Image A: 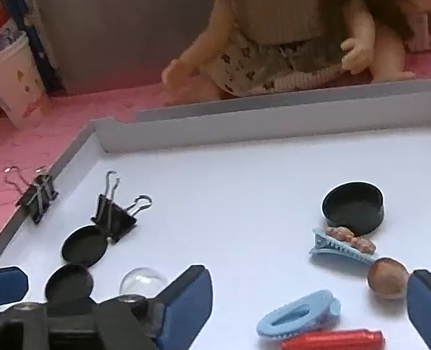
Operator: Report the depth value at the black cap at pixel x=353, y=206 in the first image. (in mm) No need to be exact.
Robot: 249mm
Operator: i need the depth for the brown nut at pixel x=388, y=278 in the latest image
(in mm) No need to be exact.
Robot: 197mm
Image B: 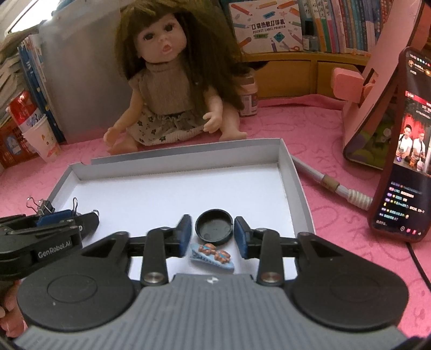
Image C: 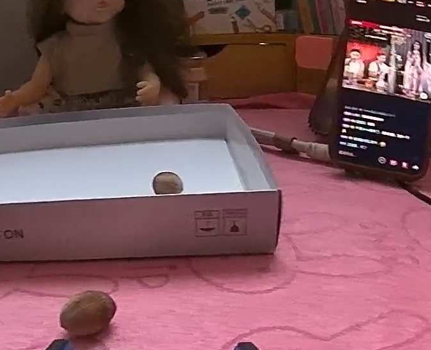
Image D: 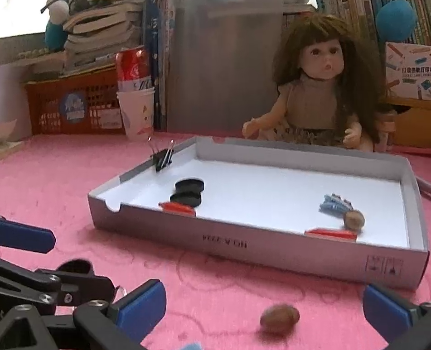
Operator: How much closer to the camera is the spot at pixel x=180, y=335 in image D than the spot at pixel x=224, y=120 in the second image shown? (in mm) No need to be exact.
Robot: 67mm
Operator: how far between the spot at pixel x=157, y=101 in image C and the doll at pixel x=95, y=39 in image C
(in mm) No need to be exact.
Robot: 98mm
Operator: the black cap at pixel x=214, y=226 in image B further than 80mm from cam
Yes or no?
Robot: yes
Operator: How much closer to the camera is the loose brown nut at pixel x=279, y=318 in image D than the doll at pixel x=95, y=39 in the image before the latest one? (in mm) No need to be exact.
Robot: 317mm
